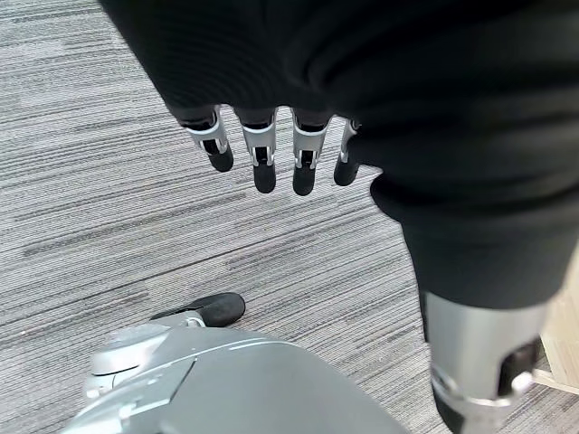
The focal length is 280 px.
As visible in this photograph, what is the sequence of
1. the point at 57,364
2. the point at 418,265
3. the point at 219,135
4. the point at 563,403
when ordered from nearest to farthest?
the point at 418,265 < the point at 219,135 < the point at 57,364 < the point at 563,403

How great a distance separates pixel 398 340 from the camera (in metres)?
0.62

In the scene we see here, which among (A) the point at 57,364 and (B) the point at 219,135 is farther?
(A) the point at 57,364

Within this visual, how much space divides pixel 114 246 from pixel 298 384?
50.9 cm

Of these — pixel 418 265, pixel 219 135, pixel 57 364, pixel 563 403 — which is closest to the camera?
pixel 418 265

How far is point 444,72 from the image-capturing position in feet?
0.14

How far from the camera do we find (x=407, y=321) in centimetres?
63.5

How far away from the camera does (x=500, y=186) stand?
0.05 meters

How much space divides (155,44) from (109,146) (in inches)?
22.88

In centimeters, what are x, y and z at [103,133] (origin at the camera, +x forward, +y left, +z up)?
(53.4, 36.1, 18.7)

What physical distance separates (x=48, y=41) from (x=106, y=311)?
523 mm

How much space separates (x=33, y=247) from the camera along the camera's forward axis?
48.0 cm

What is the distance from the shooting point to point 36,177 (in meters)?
0.50

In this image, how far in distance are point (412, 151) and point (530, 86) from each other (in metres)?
0.02

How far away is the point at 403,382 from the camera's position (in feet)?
2.00

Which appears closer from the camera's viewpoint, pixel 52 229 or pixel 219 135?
pixel 219 135

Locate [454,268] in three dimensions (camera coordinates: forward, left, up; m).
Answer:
(0.061, -0.034, -0.008)

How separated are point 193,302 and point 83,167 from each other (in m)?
0.32

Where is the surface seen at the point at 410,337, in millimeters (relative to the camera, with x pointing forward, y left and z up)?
(630, -254, -233)

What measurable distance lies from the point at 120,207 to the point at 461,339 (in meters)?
0.58

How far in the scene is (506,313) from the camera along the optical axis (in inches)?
2.47

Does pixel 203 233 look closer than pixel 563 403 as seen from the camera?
Yes

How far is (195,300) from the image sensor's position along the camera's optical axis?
0.53m
